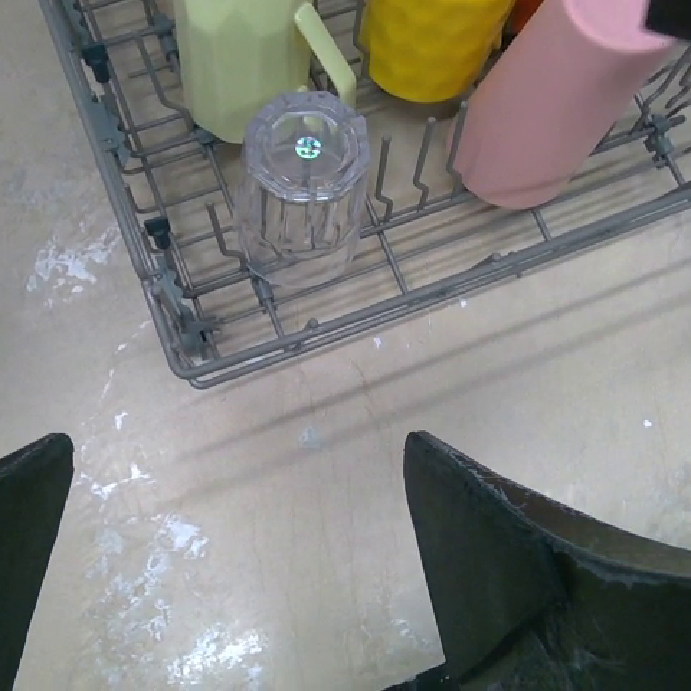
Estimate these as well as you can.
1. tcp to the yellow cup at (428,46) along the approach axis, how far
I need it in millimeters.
279 mm
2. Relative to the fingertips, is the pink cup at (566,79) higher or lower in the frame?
Higher
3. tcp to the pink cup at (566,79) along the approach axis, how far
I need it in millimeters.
204 mm
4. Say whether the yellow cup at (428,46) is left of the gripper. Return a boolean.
False
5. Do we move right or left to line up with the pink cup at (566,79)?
Right
